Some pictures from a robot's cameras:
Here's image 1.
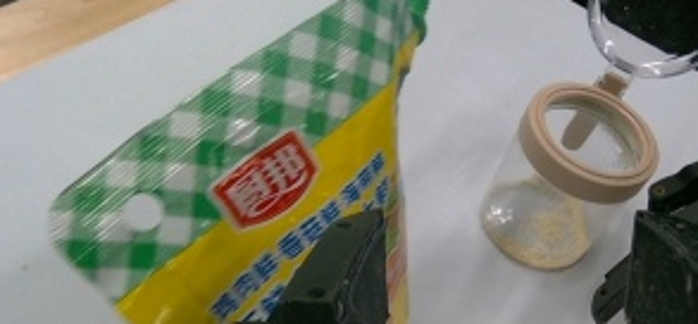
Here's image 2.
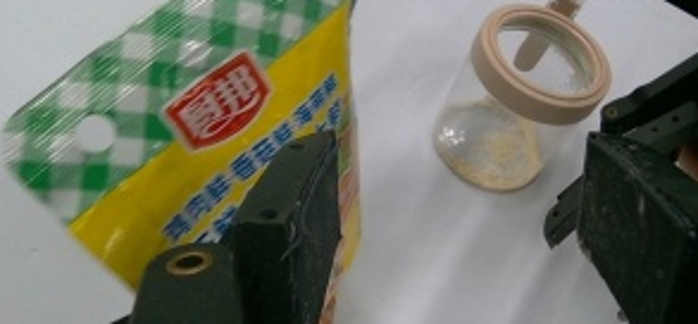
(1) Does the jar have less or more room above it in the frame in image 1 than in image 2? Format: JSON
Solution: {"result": "more"}
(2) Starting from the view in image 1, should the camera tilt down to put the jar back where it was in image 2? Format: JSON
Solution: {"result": "yes"}
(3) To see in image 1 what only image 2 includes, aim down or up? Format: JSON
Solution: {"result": "down"}
